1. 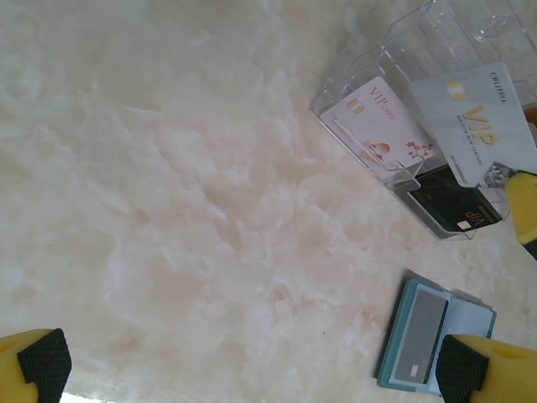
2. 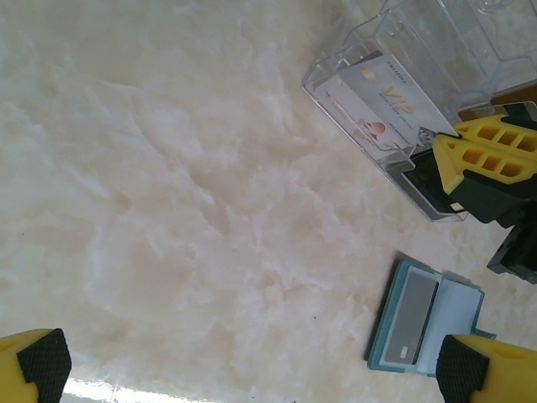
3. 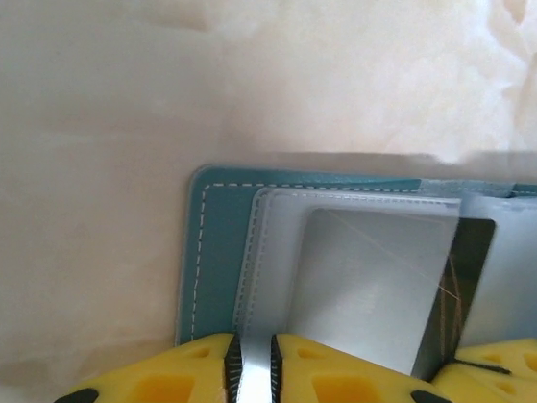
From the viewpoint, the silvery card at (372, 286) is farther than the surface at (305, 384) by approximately 0.035 m.
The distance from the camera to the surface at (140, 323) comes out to 0.081 m.
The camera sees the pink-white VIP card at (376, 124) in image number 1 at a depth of 0.296 m.
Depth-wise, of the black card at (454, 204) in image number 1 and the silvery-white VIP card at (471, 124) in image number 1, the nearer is the silvery-white VIP card.
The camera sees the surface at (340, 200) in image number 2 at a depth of 0.313 m.
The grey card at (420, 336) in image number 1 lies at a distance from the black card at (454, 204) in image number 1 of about 0.129 m.
